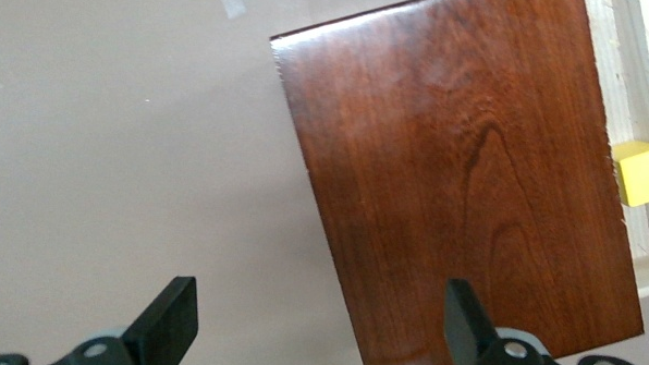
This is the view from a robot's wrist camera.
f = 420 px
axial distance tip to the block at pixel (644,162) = 24.3 centimeters
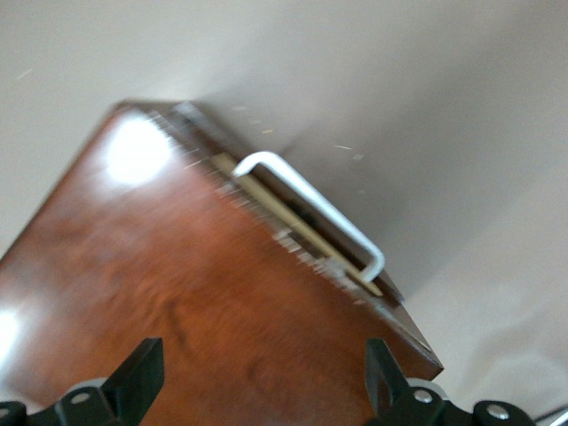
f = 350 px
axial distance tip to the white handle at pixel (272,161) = 15.6 centimeters
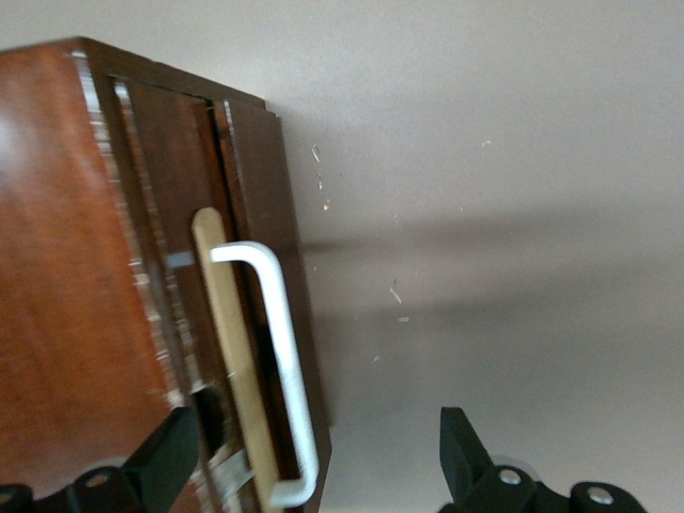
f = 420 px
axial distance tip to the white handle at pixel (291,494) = 7.4 centimeters
